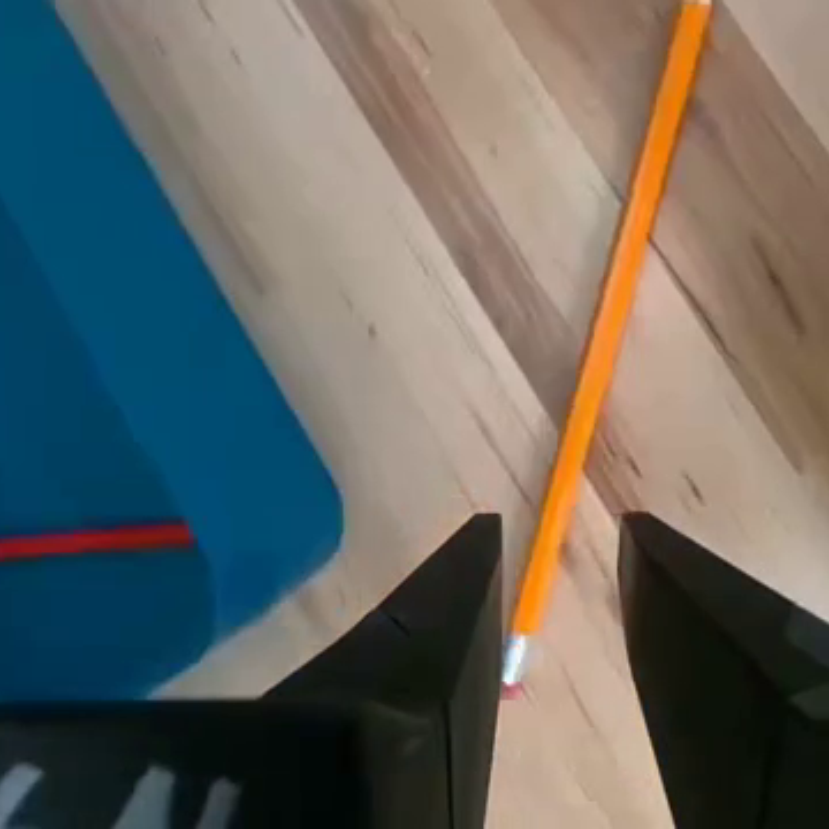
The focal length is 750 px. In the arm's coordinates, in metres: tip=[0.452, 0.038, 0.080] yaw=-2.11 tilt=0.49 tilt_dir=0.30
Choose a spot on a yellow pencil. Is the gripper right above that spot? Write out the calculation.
Yellow pencil: pixel (629, 252)
Going straight down, the gripper lands at: (661, 477)
Gap right in the picture ~ -0.007 m
Gap up in the picture ~ 0.055 m
Picture right, in the arm's axes = (cos(yaw), sin(yaw)) = (cos(-2.11), sin(-2.11)) = (-0.513, -0.858)
Picture up, in the arm's axes = (-sin(yaw), cos(yaw)) = (0.858, -0.513)
Move = gap right * picture right + gap up * picture up = -0.007 * (-0.513, -0.858) + 0.055 * (0.858, -0.513) = (0.051, -0.022) m
Target = tip + move = (0.452, 0.038) + (0.051, -0.022) = (0.503, 0.016) m
Distance to move = sqrt(0.051**2 + (-0.022)**2) = 0.056 m
Lined up (within 0.02 m)? 0.056 >= 0.02, so no
